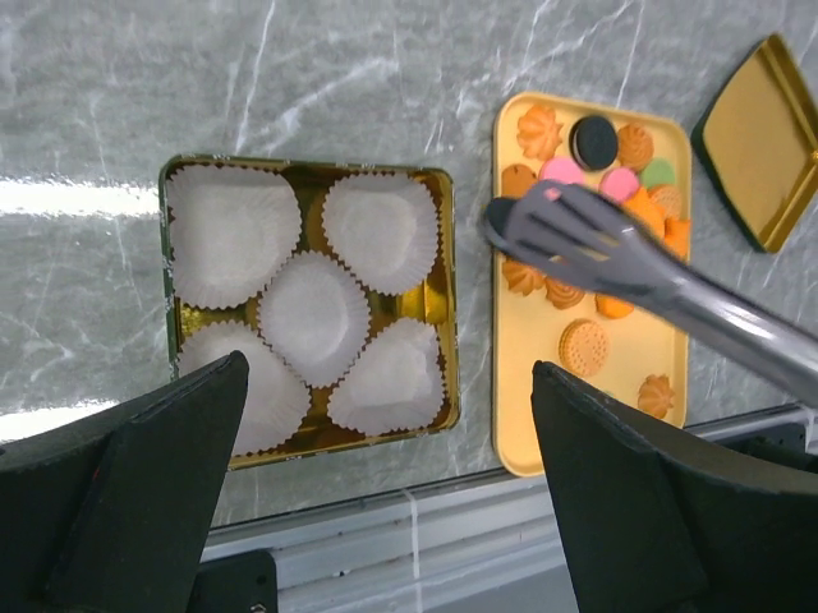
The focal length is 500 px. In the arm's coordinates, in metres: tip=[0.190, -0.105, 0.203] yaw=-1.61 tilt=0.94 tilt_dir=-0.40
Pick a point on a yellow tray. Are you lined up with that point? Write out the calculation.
Yellow tray: at (646, 345)
Going straight down, the gripper lands at: (277, 332)
Gap right in the picture: about 0.347 m
Gap up in the picture: about -0.020 m
Picture right, in the arm's axes = (cos(yaw), sin(yaw)) = (cos(-1.61), sin(-1.61)) = (-0.039, -0.999)
Picture up, in the arm's axes = (-sin(yaw), cos(yaw)) = (0.999, -0.039)
Move = gap right * picture right + gap up * picture up = 0.347 * (-0.039, -0.999) + (-0.020) * (0.999, -0.039) = (-0.034, -0.346) m
Goal = tip + move = (0.190, -0.105) + (-0.034, -0.346) = (0.156, -0.451) m
Length of the move = sqrt((-0.034)^2 + (-0.346)^2) = 0.348 m
Lined up (within 0.02 m)? 0.348 >= 0.02, so no
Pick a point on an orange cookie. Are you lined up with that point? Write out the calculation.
Orange cookie: at (583, 344)
Going straight down, the gripper lands at: (277, 332)
Gap right in the picture: about 0.259 m
Gap up in the picture: about -0.016 m
Picture right, in the arm's axes = (cos(yaw), sin(yaw)) = (cos(-1.61), sin(-1.61)) = (-0.039, -0.999)
Picture up, in the arm's axes = (-sin(yaw), cos(yaw)) = (0.999, -0.039)
Move = gap right * picture right + gap up * picture up = 0.259 * (-0.039, -0.999) + (-0.016) * (0.999, -0.039) = (-0.026, -0.258) m
Goal = tip + move = (0.190, -0.105) + (-0.026, -0.258) = (0.164, -0.363) m
Length of the move = sqrt((-0.026)^2 + (-0.258)^2) = 0.259 m
Lined up (within 0.02 m)? 0.259 >= 0.02, so no
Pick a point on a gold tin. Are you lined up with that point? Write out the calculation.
Gold tin: at (430, 303)
Going straight down, the gripper lands at: (277, 332)
Gap right in the picture: about 0.104 m
Gap up in the picture: about 0.018 m
Picture right, in the arm's axes = (cos(yaw), sin(yaw)) = (cos(-1.61), sin(-1.61)) = (-0.039, -0.999)
Picture up, in the arm's axes = (-sin(yaw), cos(yaw)) = (0.999, -0.039)
Move = gap right * picture right + gap up * picture up = 0.104 * (-0.039, -0.999) + 0.018 * (0.999, -0.039) = (0.014, -0.105) m
Goal = tip + move = (0.190, -0.105) + (0.014, -0.105) = (0.204, -0.210) m
Length of the move = sqrt(0.014^2 + (-0.105)^2) = 0.106 m
Lined up (within 0.02 m)? 0.106 >= 0.02, so no
